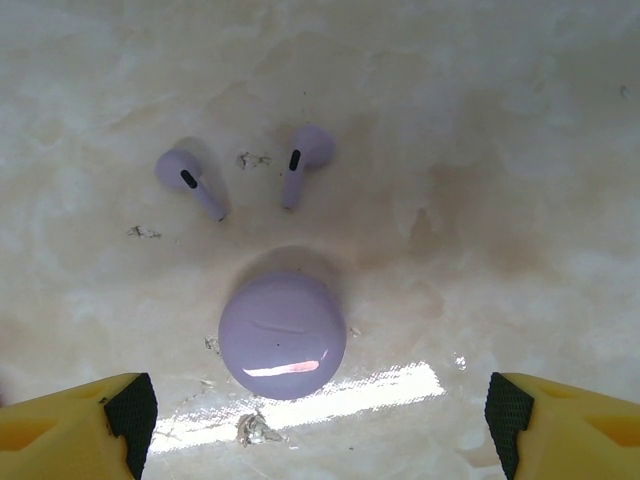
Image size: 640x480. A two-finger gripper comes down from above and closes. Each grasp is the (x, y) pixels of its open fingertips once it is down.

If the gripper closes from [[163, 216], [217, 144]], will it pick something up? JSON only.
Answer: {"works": true}

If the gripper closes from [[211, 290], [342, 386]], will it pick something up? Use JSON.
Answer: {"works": true}

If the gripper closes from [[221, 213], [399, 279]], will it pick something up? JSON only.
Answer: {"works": false, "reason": "misses"}

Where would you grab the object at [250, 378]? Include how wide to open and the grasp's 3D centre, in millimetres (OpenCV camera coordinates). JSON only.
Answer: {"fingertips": [[198, 302], [367, 360]], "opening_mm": 73, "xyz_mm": [-15, 35, 159]}

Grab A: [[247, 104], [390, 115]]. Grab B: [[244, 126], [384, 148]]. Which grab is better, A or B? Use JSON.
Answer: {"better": "B", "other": "slips"}

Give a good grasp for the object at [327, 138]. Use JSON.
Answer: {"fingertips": [[262, 163], [350, 184]]}

